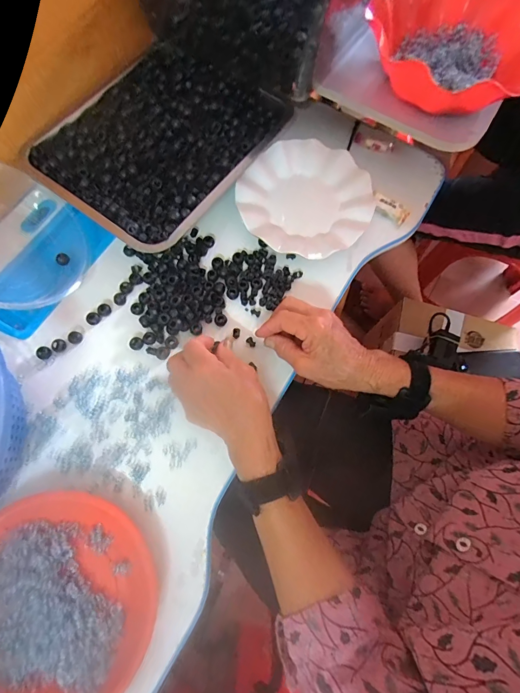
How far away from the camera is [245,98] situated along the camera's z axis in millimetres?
493

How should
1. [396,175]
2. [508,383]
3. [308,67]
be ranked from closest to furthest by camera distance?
[508,383] → [308,67] → [396,175]

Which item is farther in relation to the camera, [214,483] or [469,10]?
[469,10]

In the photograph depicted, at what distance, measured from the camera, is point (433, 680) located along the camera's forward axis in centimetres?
23.4

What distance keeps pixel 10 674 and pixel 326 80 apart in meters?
0.728

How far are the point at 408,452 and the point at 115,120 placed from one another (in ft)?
1.895

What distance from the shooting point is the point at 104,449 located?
39.2 centimetres

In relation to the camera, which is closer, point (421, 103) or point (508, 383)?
point (508, 383)

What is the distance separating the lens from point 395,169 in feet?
1.697

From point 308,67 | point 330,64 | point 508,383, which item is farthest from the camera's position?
point 330,64

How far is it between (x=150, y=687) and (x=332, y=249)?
50.0cm

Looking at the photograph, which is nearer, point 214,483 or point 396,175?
point 214,483

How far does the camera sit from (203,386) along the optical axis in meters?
0.340

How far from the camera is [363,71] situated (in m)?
0.470

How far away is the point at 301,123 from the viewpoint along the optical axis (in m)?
0.531

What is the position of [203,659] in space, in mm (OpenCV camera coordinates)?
(-133, 741, 836)

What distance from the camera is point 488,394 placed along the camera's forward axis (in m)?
0.364

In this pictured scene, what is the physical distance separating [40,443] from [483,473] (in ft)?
1.498

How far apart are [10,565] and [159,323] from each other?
27.6 cm

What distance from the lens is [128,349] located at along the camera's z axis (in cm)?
42.3

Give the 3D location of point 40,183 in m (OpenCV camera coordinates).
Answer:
(-0.271, -0.201, 0.436)

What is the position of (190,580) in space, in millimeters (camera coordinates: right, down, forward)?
(-70, 238, 360)

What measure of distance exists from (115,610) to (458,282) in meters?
1.237
